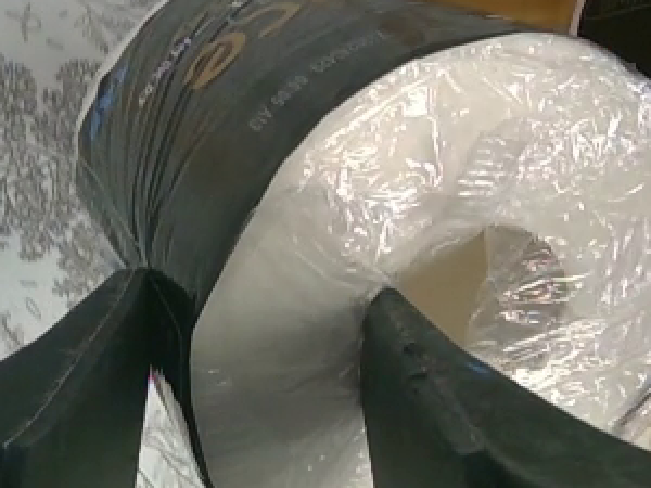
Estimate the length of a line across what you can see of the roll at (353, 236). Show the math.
Actual span ≈ 7.9 cm
Opposite edges: (193, 338), (623, 65)
Span in the image = √((623 − 193)² + (338 − 65)²) = 509 px
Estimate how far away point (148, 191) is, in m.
0.151
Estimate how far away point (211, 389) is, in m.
0.124
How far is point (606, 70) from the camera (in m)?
0.133
